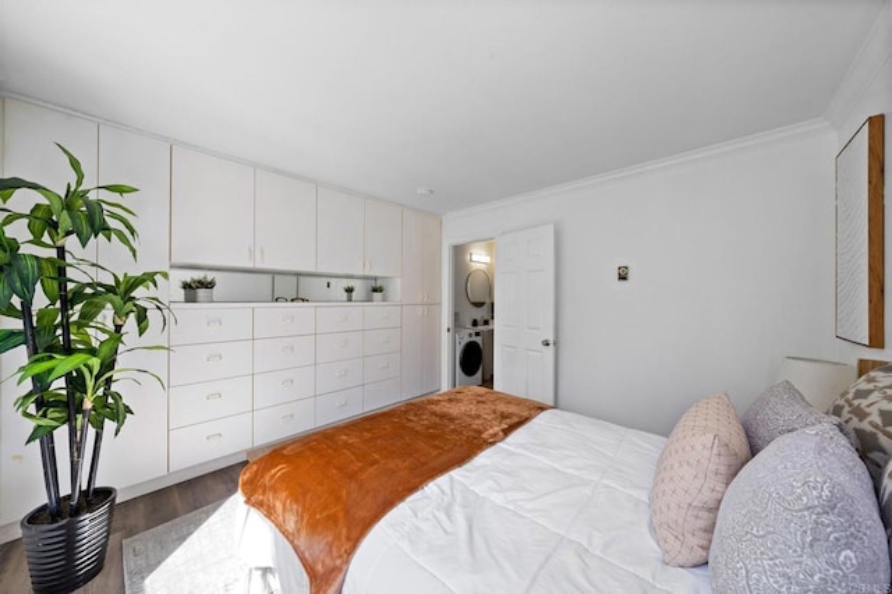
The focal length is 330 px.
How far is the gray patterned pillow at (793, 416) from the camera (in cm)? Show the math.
Edge pixels: (750, 449), (835, 419)
Physical span ≈ 29.9 cm
Span in pixels = √((835 − 750)² + (449 − 419)²) = 90 px
Distance from the camera = focal length × physical span / span in pixels = 330 × 29.9 / 90 = 109.6 cm
